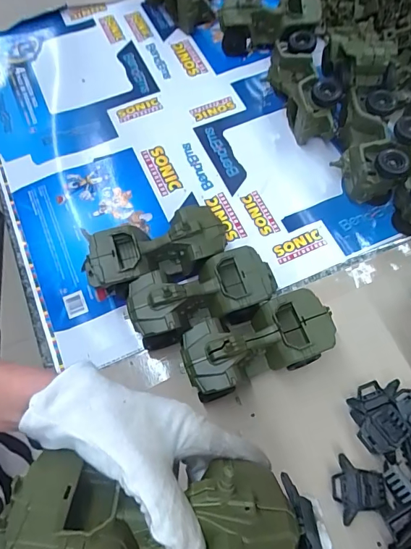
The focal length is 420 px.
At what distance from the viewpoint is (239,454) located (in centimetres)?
30.2

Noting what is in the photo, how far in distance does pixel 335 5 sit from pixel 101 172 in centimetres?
53.7

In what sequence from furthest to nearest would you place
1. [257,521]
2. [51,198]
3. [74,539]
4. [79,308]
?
[51,198] → [79,308] → [257,521] → [74,539]

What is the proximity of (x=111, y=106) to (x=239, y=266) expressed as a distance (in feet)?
1.31

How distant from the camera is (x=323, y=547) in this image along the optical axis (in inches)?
10.44

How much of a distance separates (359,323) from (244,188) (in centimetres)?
26.2

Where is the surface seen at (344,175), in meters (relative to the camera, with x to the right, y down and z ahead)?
(0.205, -0.146, 0.612)

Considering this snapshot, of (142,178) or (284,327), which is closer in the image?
(284,327)

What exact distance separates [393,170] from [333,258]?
14.2cm

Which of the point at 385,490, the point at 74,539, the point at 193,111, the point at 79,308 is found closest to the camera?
the point at 74,539

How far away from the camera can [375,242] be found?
0.61m

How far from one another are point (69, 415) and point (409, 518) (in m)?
0.36

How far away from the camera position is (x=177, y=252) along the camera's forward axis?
1.801ft

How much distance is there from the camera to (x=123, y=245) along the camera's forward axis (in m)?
0.55

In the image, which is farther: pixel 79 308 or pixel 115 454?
pixel 79 308

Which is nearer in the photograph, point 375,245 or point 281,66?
point 375,245

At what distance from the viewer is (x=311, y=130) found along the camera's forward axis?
640mm

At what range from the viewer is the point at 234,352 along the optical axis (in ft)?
1.51

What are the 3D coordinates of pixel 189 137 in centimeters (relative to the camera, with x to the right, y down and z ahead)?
(-2.6, -22.6, 68.7)

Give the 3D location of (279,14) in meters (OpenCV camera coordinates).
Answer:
(0.129, -0.451, 0.720)

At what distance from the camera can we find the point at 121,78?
2.707 feet

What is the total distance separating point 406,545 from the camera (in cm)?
41.0

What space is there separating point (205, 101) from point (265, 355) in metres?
0.46
